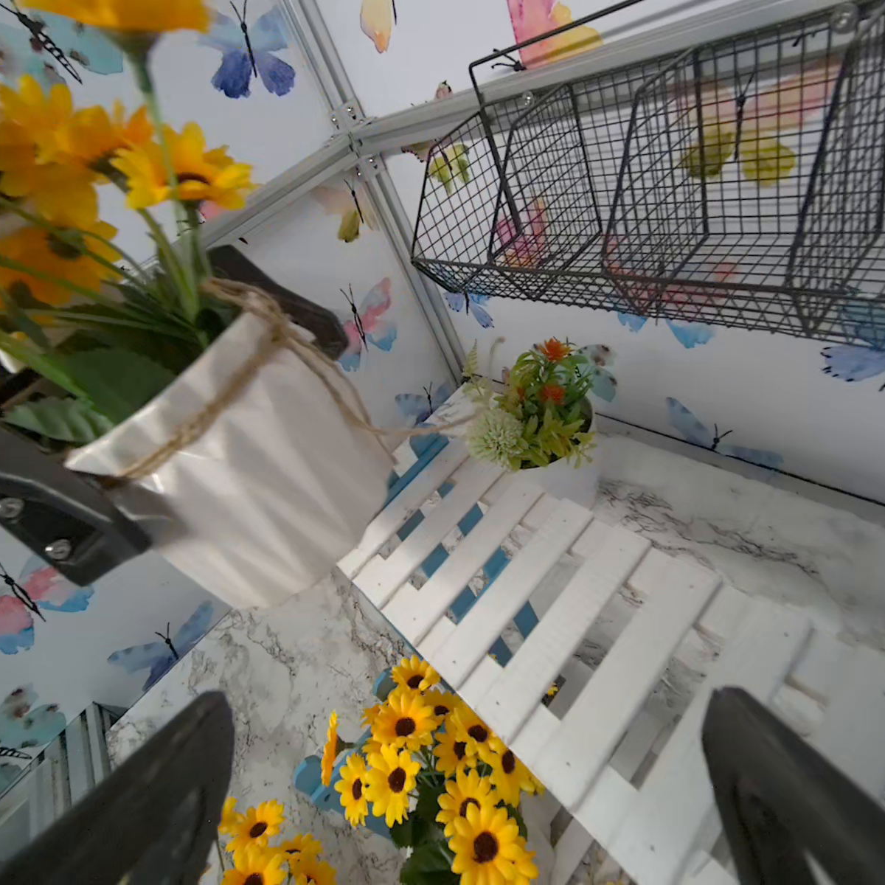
The forward distance from the fingertips along the gripper's axis to the white pot at (259, 505) is 2.7 in.
The off-center distance of the white pot at (259, 505) from the gripper centerline is 2.5 in left.
